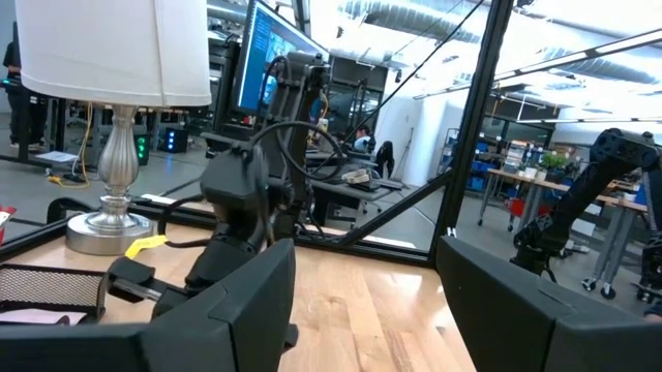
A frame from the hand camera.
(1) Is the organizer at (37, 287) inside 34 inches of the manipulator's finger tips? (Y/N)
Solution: Y
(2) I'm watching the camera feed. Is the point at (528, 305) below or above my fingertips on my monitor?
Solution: below
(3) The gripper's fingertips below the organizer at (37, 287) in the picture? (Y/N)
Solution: N
